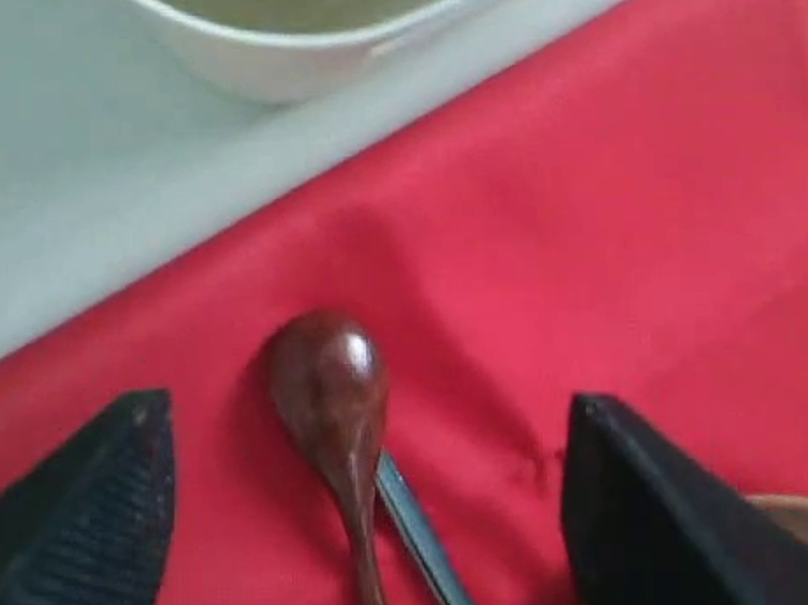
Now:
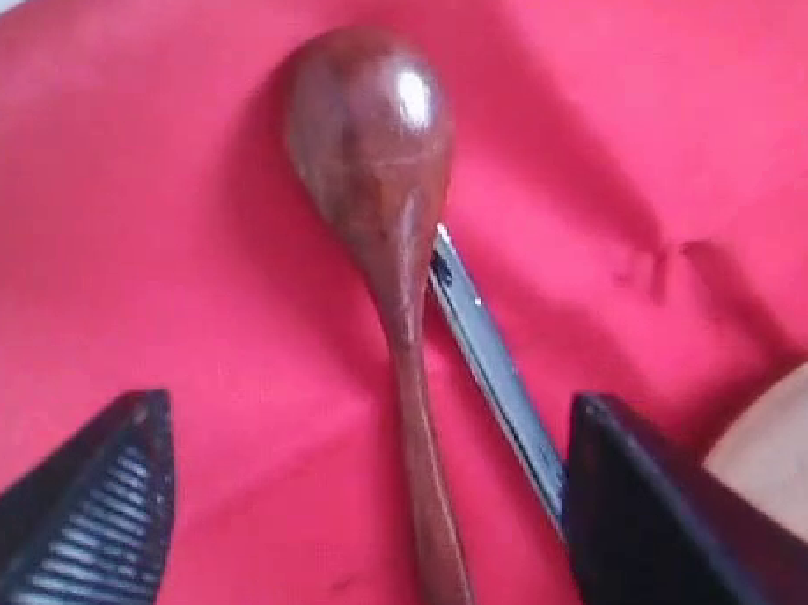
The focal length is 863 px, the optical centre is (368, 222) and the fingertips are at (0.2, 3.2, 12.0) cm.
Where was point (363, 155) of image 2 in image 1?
[326, 399]
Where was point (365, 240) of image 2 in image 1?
[329, 461]
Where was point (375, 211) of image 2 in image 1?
[336, 439]
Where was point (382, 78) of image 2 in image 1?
[338, 343]
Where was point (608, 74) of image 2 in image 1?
[494, 336]
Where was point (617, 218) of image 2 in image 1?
[508, 437]
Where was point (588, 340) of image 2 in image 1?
[494, 527]
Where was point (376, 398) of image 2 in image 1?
[340, 580]
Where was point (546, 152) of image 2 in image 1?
[455, 391]
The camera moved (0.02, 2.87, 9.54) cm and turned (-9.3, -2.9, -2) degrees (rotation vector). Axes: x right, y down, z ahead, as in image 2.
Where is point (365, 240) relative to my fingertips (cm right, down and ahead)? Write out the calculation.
Same point in image 1: (329, 461)
Lens distortion: small
Without the rotation = (329, 461) rotated by (9.3, 2.9, 2) degrees = (368, 315)
Disparity in y = 315 − 240 = 75 px
Pixels from centre = 315 − 222 = 93 px
Depth = (focal length × move down − pixels from centre × move ahead) / disparity = (863 × 2.87 − 93 × 9.54) / 75 = (2476.81 − 887.22) / 75 = 1589.59 / 75 = 21.2 cm
Right of the camera = (x − centre x) × depth / focal length = (365 − 368) × 21.2 / 863 = -0.1 cm
Down from the camera = (y − centre y) × depth / focal length = (240 − 222) × 21.2 / 863 = 0.4 cm
From the fingertips = (right, down, depth) − fingertips = (-0.1, 0.4, 21.2) − (0.2, 3.2, 12.0) = (-0.3, -2.8, 9.2) cm
If I closed now, would that point be between the fingertips? no
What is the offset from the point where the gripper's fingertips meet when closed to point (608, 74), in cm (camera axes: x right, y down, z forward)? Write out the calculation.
Same point in image 1: (494, 336)
Lens distortion: small
Without the rotation = (494, 336) rotated by (9.3, 2.9, 2) degrees = (536, 201)
Disparity in y = 201 − 74 = 127 px
Pixels from centre = 201 − 222 = -21 px
Depth = (focal length × move down − pixels from centre × move ahead) / disparity = (863 × 2.87 − (-21) × 9.54) / 127 = (2476.81 − (-200.34)) / 127 = 2677.15 / 127 = 21.1 cm
Right of the camera = (x − centre x) × depth / focal length = (608 − 368) × 21.1 / 863 = 5.9 cm
Down from the camera = (y − centre y) × depth / focal length = (74 − 222) × 21.1 / 863 = -3.6 cm
From the fingertips = (right, down, depth) − fingertips = (5.9, -3.6, 21.1) − (0.2, 3.2, 12.0) = (5.7, -6.8, 9.1) cm
If I closed now, would that point be between the fingertips? no
